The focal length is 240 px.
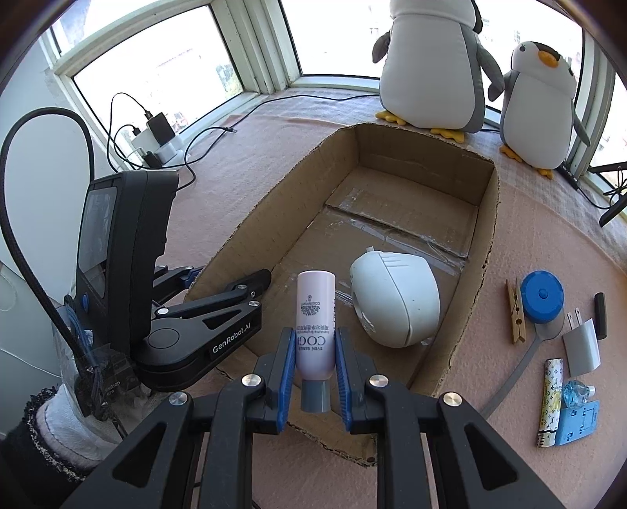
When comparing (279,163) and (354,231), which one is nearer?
(354,231)

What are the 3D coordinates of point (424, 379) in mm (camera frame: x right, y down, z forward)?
(68, 67, 129)

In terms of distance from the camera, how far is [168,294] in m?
0.175

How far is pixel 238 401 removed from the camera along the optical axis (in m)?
0.066

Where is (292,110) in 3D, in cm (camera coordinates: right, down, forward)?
(-4.7, -33.5, 41.8)

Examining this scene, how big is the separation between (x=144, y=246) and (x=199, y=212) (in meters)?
0.252

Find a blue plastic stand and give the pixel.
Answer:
(577, 424)

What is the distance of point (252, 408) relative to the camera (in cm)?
6.9

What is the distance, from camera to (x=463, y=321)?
11.7 cm

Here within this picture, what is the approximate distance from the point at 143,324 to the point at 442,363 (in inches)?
5.98

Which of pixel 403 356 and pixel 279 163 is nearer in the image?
pixel 403 356

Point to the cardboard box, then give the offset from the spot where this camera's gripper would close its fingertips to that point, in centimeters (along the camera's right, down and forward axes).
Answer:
(488, 249), offset (11.2, -5.1, -0.2)

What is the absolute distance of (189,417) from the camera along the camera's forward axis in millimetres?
60

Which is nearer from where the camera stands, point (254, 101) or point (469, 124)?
point (469, 124)

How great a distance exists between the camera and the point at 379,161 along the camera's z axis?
255mm

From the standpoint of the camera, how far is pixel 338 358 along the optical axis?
10.0 cm

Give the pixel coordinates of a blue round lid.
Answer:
(543,296)

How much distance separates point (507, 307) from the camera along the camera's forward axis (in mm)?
164

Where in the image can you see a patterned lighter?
(549, 398)

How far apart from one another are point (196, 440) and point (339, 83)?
2.015 ft

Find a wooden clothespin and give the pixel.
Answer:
(515, 309)

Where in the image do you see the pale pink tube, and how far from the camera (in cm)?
(316, 313), 11.4 cm
